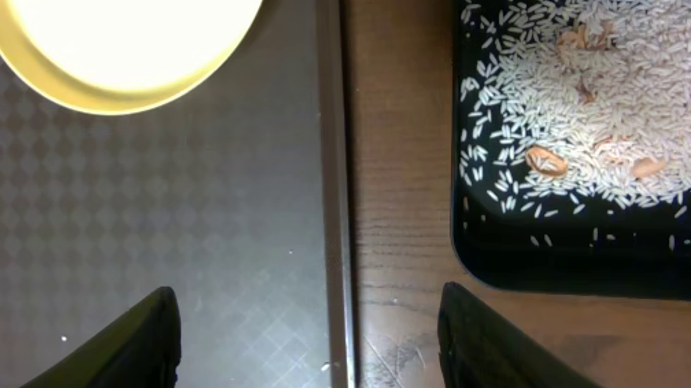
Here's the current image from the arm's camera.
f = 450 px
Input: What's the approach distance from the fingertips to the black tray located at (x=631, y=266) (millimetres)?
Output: Roughly 104 mm.
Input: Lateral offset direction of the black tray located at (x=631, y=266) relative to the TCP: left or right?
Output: The black tray located at (x=631, y=266)? right.
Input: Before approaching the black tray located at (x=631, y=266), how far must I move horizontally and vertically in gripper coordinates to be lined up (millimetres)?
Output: Shift 162 mm right and 66 mm down.
